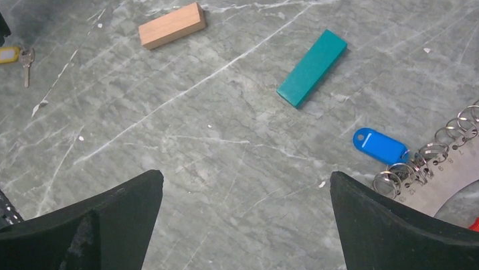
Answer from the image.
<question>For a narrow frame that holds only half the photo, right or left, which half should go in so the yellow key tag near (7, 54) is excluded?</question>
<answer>right</answer>
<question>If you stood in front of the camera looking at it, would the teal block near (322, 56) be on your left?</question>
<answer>yes</answer>
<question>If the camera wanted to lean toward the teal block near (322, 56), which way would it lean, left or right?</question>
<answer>right</answer>
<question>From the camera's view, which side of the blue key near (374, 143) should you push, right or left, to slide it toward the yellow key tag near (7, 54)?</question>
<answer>right</answer>
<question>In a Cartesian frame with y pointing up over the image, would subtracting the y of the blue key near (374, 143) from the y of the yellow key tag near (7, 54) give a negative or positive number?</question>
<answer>positive</answer>
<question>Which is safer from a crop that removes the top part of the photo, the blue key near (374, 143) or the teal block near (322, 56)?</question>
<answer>the blue key</answer>
